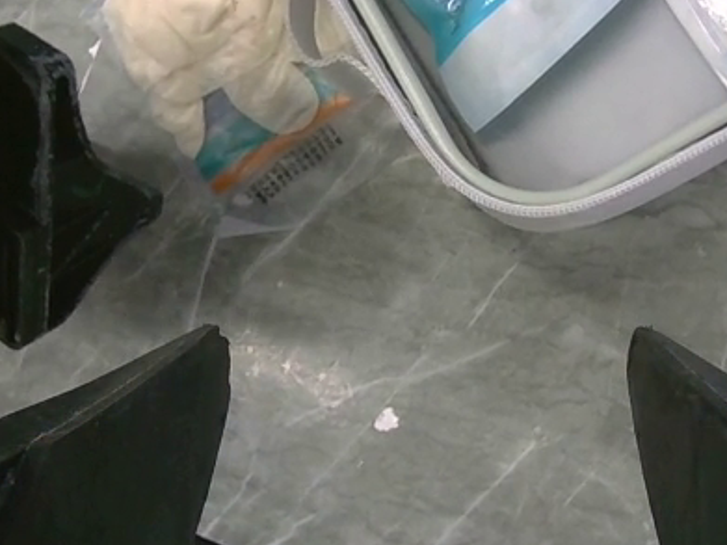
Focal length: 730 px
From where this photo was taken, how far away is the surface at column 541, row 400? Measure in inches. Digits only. 10.9
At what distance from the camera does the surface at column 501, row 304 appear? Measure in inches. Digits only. 11.1
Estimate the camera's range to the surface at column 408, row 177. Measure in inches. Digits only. 11.4
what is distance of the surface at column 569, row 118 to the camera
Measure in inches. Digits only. 10.5
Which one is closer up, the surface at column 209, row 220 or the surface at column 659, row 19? surface at column 659, row 19
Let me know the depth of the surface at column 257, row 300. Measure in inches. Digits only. 11.9
